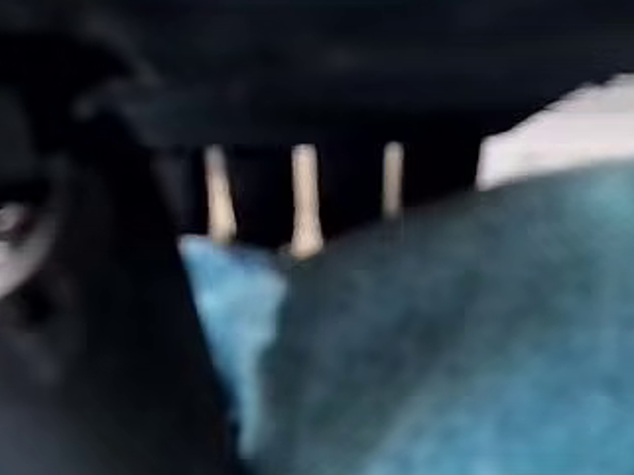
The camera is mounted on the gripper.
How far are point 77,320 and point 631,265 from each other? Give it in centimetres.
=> 8.4
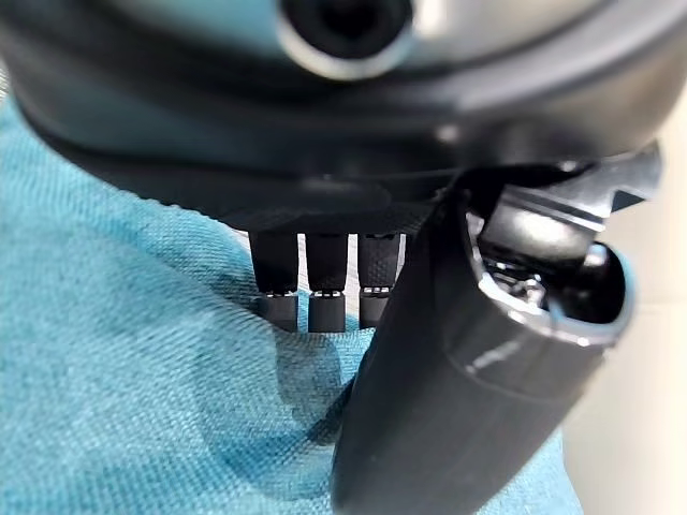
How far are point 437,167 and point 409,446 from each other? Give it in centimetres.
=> 6.1
